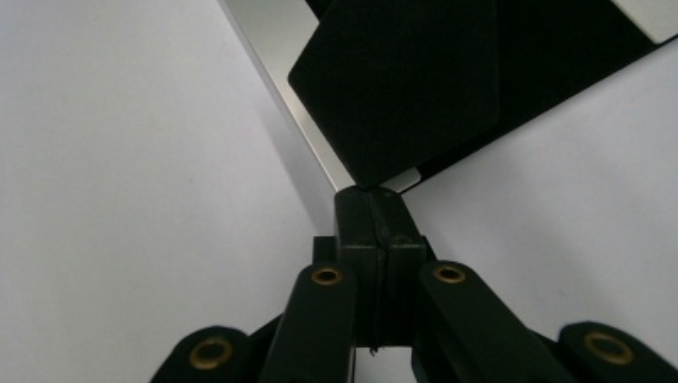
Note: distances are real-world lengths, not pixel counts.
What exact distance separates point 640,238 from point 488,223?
0.050 m

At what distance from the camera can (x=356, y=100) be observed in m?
0.094

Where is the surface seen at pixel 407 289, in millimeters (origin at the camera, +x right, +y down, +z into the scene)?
(14, 21, 77)

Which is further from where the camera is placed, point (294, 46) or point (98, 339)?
point (294, 46)

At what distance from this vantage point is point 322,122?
10.0 cm

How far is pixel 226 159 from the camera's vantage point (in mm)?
141

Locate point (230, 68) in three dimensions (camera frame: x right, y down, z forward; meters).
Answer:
(-0.045, -0.051, 0.150)

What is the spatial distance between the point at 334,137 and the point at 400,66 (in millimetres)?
25

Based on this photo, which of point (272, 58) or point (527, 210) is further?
point (272, 58)

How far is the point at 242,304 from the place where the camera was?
127 mm

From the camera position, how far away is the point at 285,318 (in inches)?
2.33

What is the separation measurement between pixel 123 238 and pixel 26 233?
4.0 cm

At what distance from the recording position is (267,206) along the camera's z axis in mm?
135

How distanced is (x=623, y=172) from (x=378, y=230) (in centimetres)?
10.4

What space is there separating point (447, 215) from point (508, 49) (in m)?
0.069

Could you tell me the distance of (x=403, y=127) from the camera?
3.57 inches

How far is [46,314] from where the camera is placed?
13.0 centimetres

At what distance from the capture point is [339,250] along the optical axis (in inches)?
3.03

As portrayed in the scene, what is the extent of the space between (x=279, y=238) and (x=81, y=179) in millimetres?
84

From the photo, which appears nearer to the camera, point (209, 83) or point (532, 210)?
point (532, 210)

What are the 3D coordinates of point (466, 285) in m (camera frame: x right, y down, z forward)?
(0.023, 0.017, 0.067)
